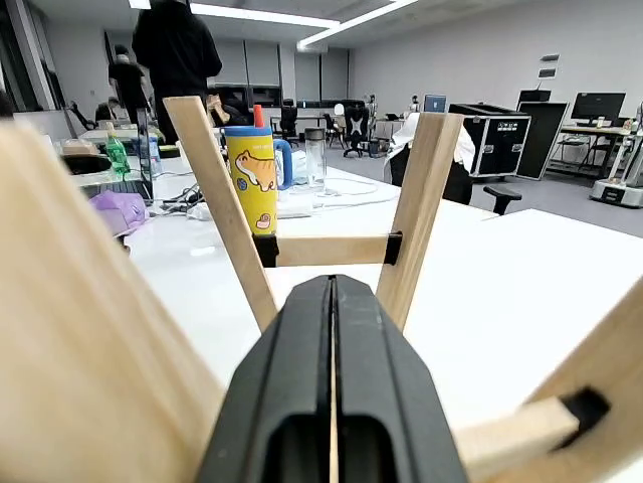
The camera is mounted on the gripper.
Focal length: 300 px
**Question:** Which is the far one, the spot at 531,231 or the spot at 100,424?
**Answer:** the spot at 531,231

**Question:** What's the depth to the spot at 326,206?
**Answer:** 80.5 centimeters

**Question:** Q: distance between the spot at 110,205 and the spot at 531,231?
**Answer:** 86.2 centimeters

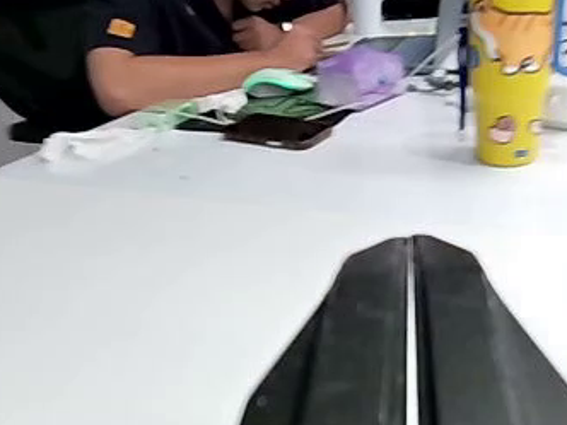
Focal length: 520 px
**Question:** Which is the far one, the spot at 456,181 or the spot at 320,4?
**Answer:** the spot at 320,4

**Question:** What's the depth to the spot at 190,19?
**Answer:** 108.6 centimeters

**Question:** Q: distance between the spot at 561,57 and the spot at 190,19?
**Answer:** 77.7 centimeters

